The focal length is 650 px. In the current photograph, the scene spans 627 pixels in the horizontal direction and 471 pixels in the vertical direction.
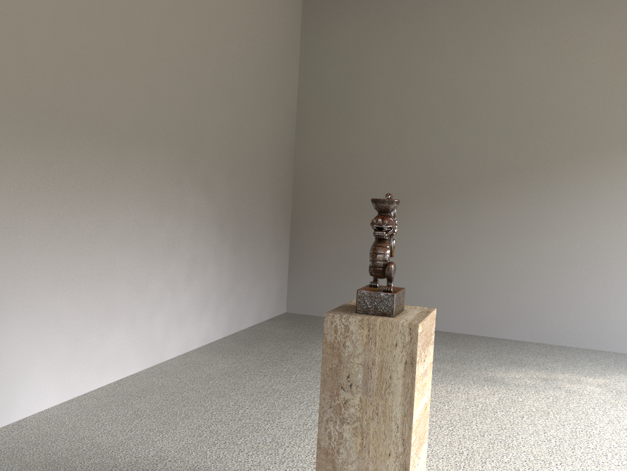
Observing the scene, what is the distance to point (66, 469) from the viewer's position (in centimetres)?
236

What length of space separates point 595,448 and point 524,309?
2.30 m

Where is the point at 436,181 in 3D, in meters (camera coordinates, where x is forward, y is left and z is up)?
(5.33, -1.01, 0.44)

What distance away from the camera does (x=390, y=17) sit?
212 inches

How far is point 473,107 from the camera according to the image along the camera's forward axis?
5.21 m

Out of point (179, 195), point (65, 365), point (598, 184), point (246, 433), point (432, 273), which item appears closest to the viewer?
point (246, 433)

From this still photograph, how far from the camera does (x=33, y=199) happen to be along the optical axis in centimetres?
280

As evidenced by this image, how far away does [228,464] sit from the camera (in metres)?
2.49

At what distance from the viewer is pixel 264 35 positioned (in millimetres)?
4954

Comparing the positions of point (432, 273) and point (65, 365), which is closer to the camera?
point (65, 365)

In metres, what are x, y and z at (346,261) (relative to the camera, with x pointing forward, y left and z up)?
(5.61, -0.29, -0.23)

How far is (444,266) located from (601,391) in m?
1.74

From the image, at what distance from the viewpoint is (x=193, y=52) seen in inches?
157

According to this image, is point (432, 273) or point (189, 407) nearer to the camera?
point (189, 407)

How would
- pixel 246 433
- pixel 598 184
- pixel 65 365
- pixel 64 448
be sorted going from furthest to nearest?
pixel 598 184 > pixel 65 365 > pixel 246 433 > pixel 64 448

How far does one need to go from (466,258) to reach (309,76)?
2.07 meters

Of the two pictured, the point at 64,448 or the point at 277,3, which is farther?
the point at 277,3

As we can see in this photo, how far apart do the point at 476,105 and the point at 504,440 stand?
9.94 feet

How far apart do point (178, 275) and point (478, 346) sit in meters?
2.31

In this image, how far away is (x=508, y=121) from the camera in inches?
202

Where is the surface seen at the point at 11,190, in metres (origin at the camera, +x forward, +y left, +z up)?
(2.68, 1.27, 0.19)

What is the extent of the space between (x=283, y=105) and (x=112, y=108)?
7.60ft

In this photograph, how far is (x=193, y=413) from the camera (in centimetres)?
304
